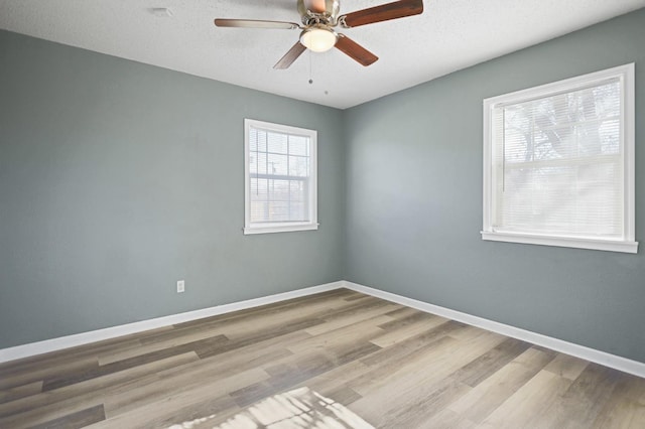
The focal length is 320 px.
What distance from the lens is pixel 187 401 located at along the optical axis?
81.1 inches

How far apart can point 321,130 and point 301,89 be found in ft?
2.61

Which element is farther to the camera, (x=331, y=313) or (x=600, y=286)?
(x=331, y=313)

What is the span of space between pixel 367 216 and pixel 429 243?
1044mm

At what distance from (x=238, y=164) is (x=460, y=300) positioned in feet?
9.64

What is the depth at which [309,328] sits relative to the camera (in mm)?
3260

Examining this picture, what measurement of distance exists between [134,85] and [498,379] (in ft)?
13.3

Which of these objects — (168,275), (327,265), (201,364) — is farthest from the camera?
(327,265)

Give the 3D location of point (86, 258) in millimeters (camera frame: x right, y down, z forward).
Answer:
(-2155, 400, 2918)

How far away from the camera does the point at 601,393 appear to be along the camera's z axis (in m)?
2.13

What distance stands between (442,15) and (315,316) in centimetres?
306

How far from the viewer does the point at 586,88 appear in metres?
2.59

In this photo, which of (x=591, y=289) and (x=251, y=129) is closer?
(x=591, y=289)

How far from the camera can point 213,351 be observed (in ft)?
9.04

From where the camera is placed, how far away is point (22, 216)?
265cm

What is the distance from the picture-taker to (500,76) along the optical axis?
10.1ft

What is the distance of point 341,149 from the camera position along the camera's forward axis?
4.85 metres

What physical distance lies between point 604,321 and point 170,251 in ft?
12.9

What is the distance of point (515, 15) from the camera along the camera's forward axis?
7.84ft

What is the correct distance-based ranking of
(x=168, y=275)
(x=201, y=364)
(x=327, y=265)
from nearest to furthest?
(x=201, y=364) → (x=168, y=275) → (x=327, y=265)

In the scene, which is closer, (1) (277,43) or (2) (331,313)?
(1) (277,43)

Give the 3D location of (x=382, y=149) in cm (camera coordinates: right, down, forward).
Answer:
(80, -87, 428)

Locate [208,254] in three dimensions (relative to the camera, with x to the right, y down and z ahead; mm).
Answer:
(-1293, 450, 3617)
